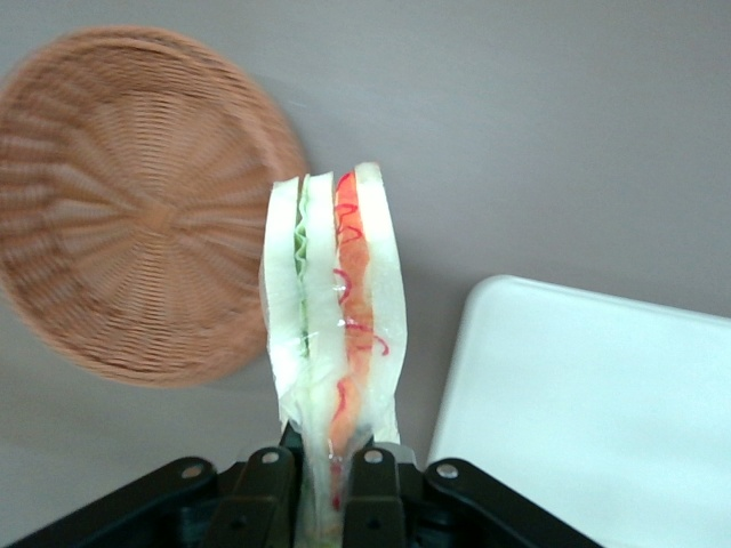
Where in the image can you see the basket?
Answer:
(126, 206)
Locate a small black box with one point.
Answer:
not in the image
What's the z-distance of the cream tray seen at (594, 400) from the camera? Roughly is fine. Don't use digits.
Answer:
four hundred fifteen millimetres
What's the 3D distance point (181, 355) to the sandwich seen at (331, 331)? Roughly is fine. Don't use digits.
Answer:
three hundred six millimetres
